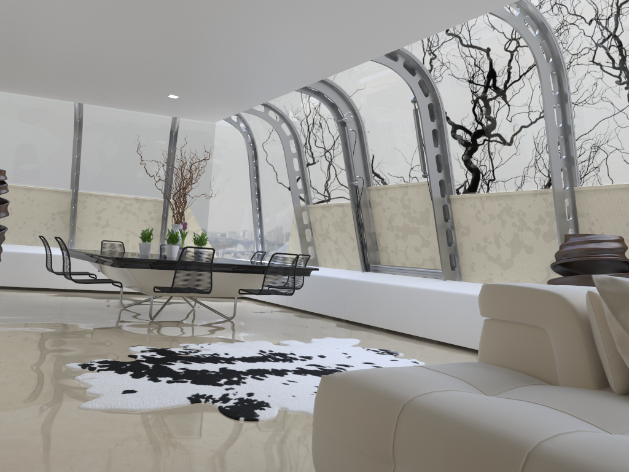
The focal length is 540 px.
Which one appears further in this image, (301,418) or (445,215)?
(445,215)

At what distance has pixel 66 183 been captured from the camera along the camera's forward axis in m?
9.36

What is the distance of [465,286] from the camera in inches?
240

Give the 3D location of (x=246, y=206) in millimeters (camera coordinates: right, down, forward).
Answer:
(-1302, -560, 10451)

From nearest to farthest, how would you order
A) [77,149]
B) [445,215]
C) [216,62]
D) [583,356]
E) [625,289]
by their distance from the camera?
[625,289] < [583,356] < [216,62] < [445,215] < [77,149]

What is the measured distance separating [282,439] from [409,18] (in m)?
3.43

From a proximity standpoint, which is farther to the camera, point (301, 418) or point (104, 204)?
point (104, 204)

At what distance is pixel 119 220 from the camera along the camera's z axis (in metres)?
9.74

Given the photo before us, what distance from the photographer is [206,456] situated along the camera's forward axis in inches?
94.1

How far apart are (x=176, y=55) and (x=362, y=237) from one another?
3512 millimetres

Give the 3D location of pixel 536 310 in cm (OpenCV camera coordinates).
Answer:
(96, 32, 236)

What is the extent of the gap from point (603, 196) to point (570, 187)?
332mm

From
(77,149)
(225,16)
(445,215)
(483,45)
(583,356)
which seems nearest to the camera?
(583,356)

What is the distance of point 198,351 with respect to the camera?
4.71m

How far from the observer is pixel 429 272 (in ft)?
22.5

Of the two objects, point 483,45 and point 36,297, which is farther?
point 36,297

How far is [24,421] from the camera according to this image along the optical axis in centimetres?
268

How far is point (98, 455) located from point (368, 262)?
234 inches

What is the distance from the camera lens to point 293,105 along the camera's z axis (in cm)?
831

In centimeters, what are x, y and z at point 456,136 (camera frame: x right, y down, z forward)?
(163, -114, 625)

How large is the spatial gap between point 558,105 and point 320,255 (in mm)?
4716

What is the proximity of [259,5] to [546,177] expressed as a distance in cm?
322

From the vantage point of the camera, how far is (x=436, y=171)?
636 centimetres
